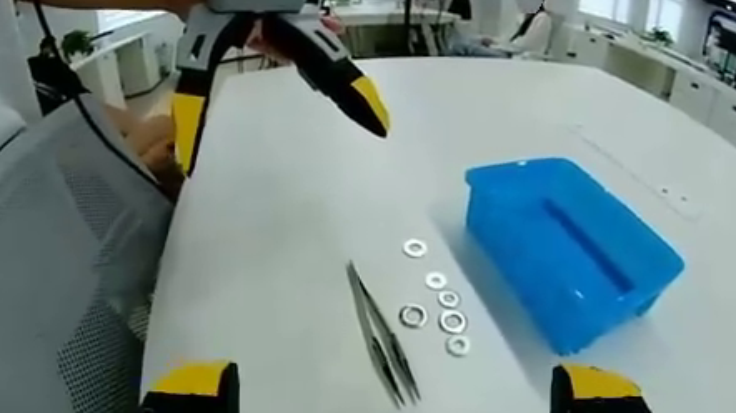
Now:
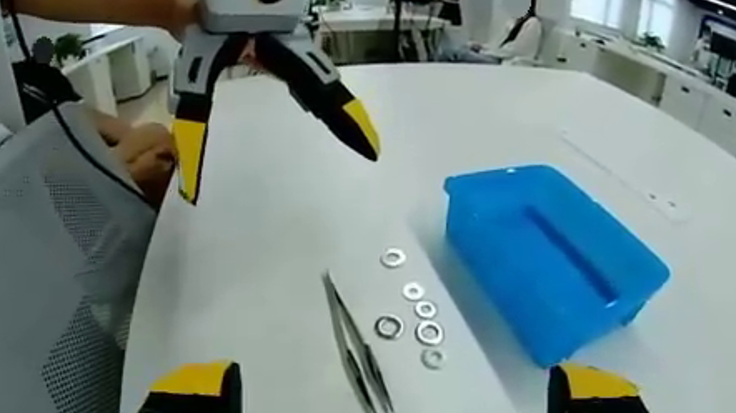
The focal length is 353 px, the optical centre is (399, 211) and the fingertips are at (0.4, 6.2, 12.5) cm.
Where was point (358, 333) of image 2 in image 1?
[384, 322]
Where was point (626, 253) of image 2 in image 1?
[642, 246]
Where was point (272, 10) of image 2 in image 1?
out of view
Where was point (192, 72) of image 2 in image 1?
[195, 49]
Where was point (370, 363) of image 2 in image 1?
[396, 351]
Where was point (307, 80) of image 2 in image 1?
[315, 59]
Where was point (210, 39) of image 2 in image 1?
[215, 17]
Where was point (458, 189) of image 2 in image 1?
[479, 180]
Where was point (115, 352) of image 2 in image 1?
[134, 343]
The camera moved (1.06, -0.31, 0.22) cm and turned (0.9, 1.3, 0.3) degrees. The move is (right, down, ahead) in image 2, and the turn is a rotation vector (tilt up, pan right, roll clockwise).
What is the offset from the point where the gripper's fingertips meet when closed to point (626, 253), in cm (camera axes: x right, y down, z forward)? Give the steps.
In image 1: (642, 246)
Lens distortion: too large to triangulate
Estimated depth: about 24.0 cm
Right of the camera: about 18.3 cm
Down from the camera: about 3.4 cm
From the fingertips = (right, down, depth) - fingertips = (18.3, 3.4, 24.0) - (0.4, 6.2, 12.5) = (17.9, -2.8, 11.5) cm
Is that point where the fingertips would close? no
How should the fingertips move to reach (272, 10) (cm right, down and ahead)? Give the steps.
In image 1: out of view, so can't triangulate
Estimated depth: about 20.9 cm
Right of the camera: about -9.0 cm
Down from the camera: about -14.2 cm
From the fingertips = (right, down, depth) - fingertips = (-9.0, -14.2, 20.9) - (0.4, 6.2, 12.5) = (-9.4, -20.4, 8.4) cm
Is that point where the fingertips would close? no
